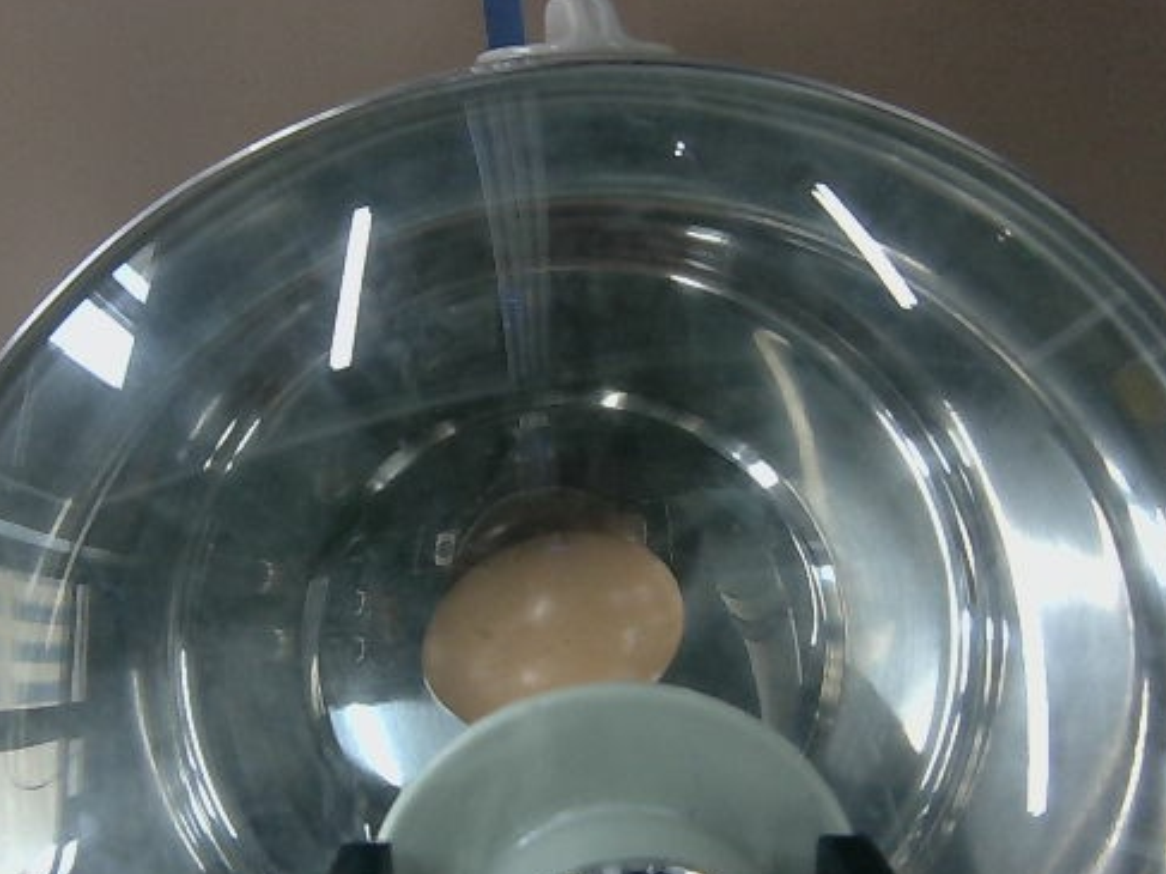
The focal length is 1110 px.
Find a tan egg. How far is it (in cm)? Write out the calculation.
Location: (578, 607)
Edges: (426, 646), (678, 589)
Size in pixels = √((678 - 426)² + (646 - 589)²) = 258 px
Real size ≈ 6.0 cm
Depth = focal length · real size / size in pixels = 1110 · 6.0 / 258 = 25.8 cm
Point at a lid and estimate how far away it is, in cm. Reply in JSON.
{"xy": [738, 319], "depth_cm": 23.7}
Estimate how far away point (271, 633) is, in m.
0.261
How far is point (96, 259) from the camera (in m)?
0.168
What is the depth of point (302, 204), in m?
0.184
